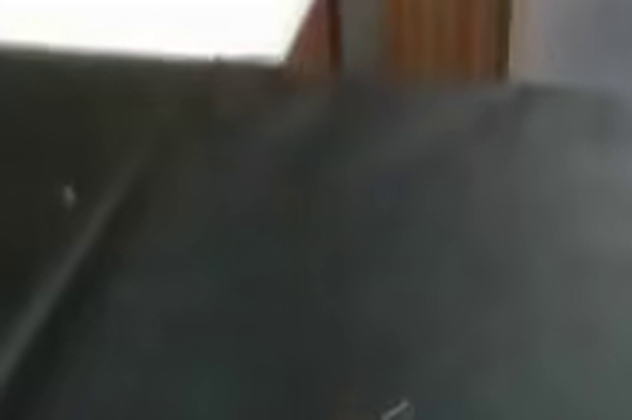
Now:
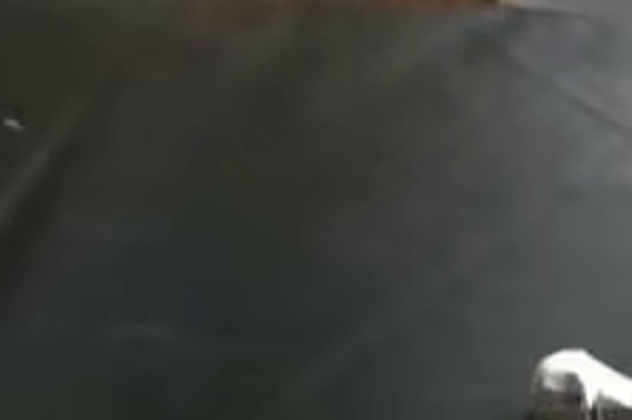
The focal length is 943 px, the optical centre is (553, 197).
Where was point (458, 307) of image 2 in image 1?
[473, 376]
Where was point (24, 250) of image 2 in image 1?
[78, 318]
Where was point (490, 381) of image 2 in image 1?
out of view
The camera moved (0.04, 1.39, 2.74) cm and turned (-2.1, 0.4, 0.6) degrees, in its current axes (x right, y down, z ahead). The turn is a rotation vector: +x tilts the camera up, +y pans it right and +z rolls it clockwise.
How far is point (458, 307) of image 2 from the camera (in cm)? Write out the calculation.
In image 1: (473, 376)
Lens distortion: small
Corrected for the turn = (473, 376) rotated by (2.1, -0.4, -0.6) degrees = (469, 341)
Disparity in y = 341 - 307 = 34 px
Pixels from centre = 341 - 197 = 144 px
Depth = (focal length * move down - pixels from centre * move ahead) / disparity = (943 * 1.39 - 144 * 2.74) / 34 = (1310.77 - 394.56) / 34 = 916.21 / 34 = 26.9 cm
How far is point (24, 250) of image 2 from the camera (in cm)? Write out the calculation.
In image 1: (78, 318)
Lens distortion: small
Corrected for the turn = (78, 318) rotated by (2.1, -0.4, -0.6) degrees = (73, 288)
Disparity in x = 73 - 24 = 49 px
Pixels from centre = 73 - 553 = -480 px
Depth = (focal length * move right - pixels from centre * move ahead) / disparity = (943 * 0.04 - (-480) * 2.74) / 49 = (37.72 - (-1315.2)) / 49 = 1352.92 / 49 = 27.6 cm
